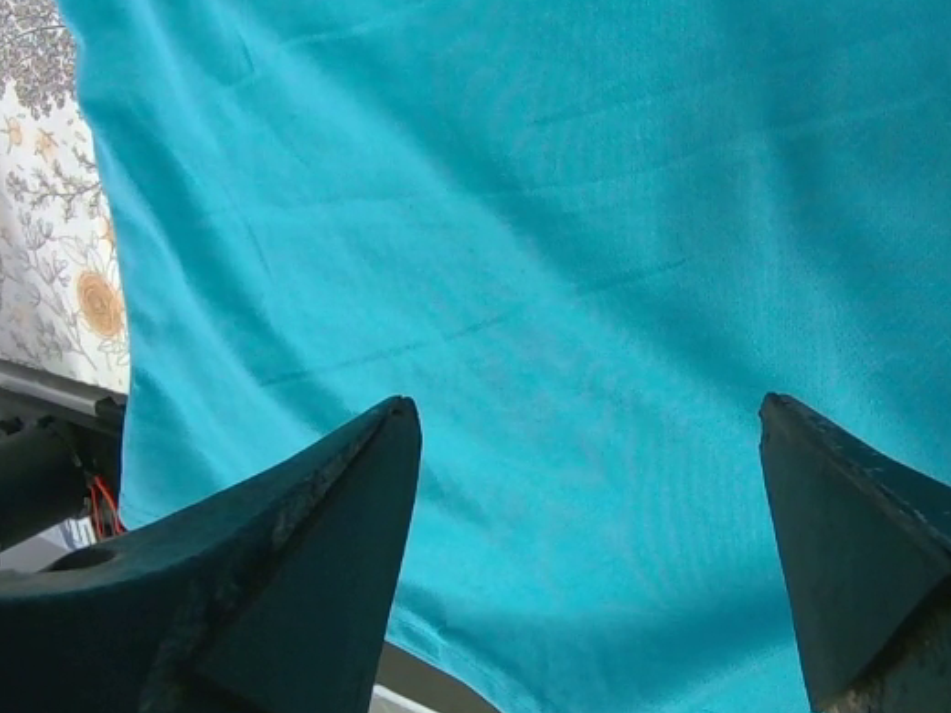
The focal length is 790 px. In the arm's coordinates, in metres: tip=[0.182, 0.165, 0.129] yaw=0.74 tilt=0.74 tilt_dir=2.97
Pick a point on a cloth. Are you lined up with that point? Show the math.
Cloth: at (577, 141)
Going straight down, the gripper lands at: (777, 268)
Offset right in the picture ≈ -0.072 m
Offset up in the picture ≈ 0.036 m
Picture right, in the arm's axes = (cos(yaw), sin(yaw)) = (cos(0.74), sin(0.74)) = (0.738, 0.674)
Picture up, in the arm's axes = (-sin(yaw), cos(yaw)) = (-0.674, 0.738)
Move = offset right × picture right + offset up × picture up = -0.072 × (0.738, 0.674) + 0.036 × (-0.674, 0.738) = (-0.077, -0.022) m
Target = tip + move = (0.182, 0.165) + (-0.077, -0.022) = (0.105, 0.143) m
Length of the move = √((-0.077)² + (-0.022)²) = 0.080 m
Lined up (within 0.02 m)? 0.080 ≥ 0.02, so no
